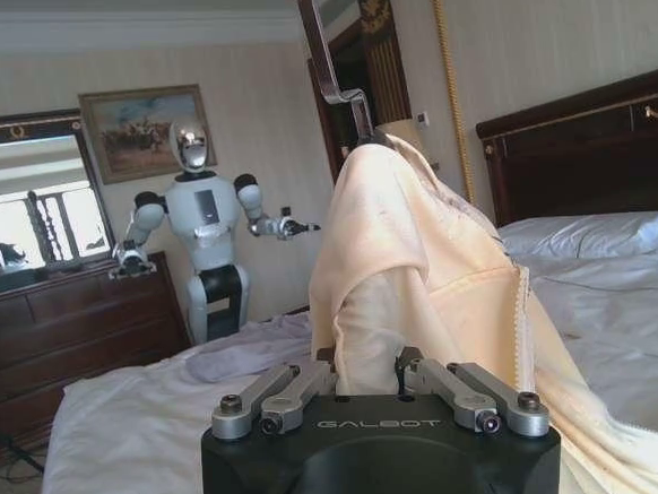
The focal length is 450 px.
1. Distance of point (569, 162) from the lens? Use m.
around 1.96 metres
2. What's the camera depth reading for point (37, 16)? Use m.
around 2.90 metres
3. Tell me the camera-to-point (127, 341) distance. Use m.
around 2.74 metres
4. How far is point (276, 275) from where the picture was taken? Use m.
around 3.70 metres
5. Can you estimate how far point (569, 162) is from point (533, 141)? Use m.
around 0.21 metres
